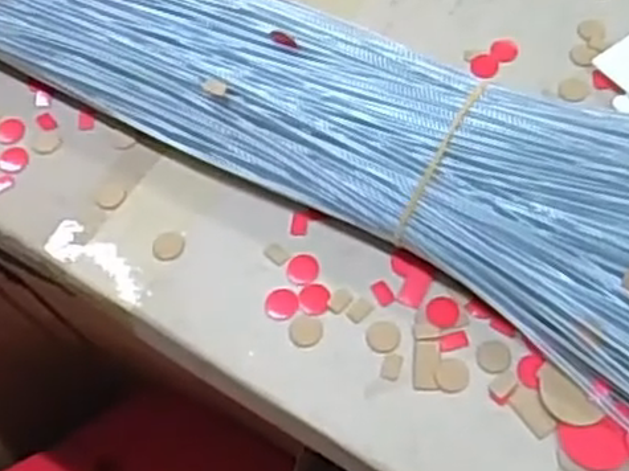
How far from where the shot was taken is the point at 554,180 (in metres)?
0.363

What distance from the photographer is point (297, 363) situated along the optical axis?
382 millimetres

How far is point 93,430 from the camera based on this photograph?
865 millimetres

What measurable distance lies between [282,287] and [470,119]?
0.357ft

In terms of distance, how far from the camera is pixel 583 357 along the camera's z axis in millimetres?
355

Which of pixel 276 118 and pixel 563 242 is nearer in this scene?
pixel 563 242

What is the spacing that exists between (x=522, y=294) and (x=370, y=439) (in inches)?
3.29

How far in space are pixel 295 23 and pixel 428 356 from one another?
0.163 meters

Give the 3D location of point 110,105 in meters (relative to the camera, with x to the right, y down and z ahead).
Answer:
(-0.097, -0.063, 0.436)

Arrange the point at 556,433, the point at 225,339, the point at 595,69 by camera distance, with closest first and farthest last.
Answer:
the point at 556,433 → the point at 225,339 → the point at 595,69

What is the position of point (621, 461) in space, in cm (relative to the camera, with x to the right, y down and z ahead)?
(11.8, 8.6, 34.6)

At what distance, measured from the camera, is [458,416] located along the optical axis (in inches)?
14.32

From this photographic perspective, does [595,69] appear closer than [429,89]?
No

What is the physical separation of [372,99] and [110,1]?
144 millimetres

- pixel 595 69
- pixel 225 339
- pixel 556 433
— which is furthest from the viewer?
pixel 595 69

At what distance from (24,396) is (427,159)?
582 millimetres

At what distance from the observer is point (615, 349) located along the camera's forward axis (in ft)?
1.146

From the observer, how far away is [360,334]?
1.260 feet

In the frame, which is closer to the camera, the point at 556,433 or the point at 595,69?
the point at 556,433

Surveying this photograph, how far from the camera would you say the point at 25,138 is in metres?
0.450

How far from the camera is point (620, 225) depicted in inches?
13.82

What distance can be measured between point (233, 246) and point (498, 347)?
12.4cm

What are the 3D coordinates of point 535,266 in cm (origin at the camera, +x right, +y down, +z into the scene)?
(9.0, 1.2, 36.3)
